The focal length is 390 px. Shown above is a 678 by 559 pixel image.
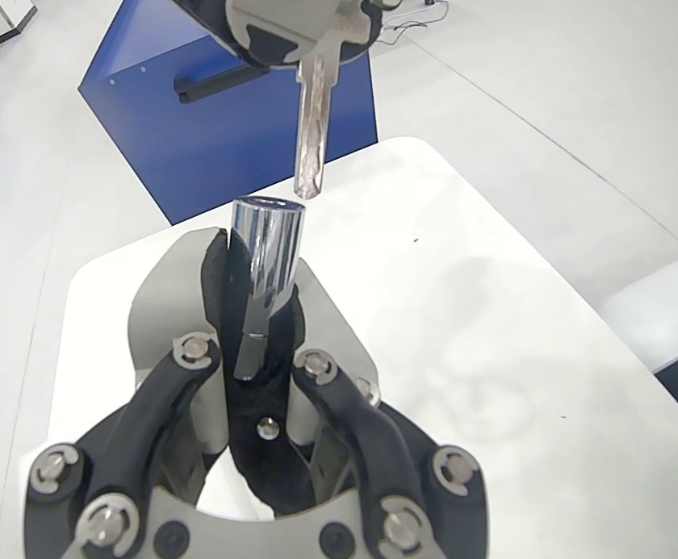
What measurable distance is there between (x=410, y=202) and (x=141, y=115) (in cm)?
41.1

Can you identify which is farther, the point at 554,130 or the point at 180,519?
the point at 554,130

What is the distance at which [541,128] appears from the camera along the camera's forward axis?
1.528 m

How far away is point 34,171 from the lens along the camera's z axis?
2.004m

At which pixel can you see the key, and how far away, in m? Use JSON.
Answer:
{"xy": [312, 118], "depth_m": 0.093}

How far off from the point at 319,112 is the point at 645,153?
1.671 meters

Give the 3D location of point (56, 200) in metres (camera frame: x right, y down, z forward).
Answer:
(-1.481, -0.420, 1.780)

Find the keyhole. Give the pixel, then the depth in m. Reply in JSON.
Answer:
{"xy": [267, 205], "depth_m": 0.105}

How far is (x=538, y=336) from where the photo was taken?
40.5 cm

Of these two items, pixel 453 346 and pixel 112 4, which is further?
pixel 112 4

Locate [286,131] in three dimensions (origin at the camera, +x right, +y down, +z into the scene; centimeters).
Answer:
(-8.0, -23.4, 59.8)

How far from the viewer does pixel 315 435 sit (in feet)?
0.284

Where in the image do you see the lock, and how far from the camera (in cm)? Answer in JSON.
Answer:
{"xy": [263, 247], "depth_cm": 10.4}

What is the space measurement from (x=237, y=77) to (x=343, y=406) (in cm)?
53.1

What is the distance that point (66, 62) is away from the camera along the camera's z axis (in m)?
2.983

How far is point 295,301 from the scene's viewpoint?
10.8 centimetres

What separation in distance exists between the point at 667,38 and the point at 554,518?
221.3 centimetres

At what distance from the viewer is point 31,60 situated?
10.811ft

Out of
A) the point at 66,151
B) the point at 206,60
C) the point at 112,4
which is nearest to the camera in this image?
the point at 206,60

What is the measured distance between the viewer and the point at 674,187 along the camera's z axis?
1289 mm
